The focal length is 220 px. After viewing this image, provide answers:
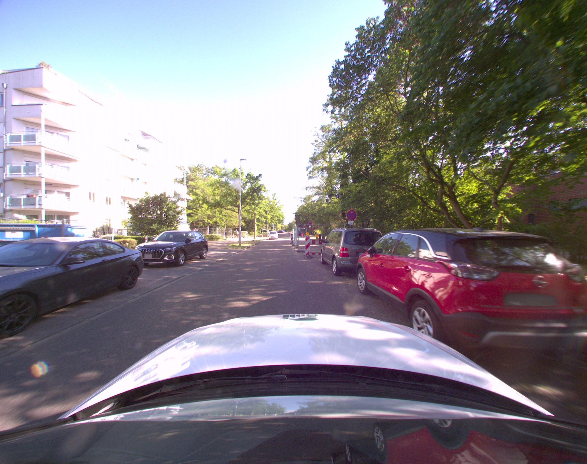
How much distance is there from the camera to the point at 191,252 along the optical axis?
10.9m

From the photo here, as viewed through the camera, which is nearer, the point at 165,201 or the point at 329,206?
the point at 165,201

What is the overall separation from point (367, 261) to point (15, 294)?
6.17 meters

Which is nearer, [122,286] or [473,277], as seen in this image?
[473,277]

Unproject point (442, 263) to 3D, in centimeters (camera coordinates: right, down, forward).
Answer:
(181, 40, 274)

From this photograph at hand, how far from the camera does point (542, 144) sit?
12.1 feet

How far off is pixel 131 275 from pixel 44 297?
7.47 ft

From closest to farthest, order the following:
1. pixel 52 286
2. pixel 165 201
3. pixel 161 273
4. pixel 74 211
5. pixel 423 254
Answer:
pixel 423 254
pixel 52 286
pixel 161 273
pixel 165 201
pixel 74 211

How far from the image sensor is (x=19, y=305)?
11.4 ft

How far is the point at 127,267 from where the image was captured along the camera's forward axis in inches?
235

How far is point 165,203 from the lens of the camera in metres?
19.9

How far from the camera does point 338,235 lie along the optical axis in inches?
285

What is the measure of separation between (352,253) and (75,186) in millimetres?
29760

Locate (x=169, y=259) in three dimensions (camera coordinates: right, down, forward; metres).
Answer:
(-5.36, 1.19, 9.19)

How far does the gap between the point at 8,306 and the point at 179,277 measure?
445cm

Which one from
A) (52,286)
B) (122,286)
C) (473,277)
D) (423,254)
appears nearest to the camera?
(473,277)

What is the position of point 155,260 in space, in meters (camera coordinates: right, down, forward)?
(-5.85, 1.21, 9.06)

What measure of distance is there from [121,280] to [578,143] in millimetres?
10177

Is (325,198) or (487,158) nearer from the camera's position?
(487,158)

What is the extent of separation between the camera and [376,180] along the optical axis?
11714 mm

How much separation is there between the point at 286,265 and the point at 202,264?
4.08 metres

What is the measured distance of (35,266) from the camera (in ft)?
13.2

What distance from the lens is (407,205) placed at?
12.3 meters
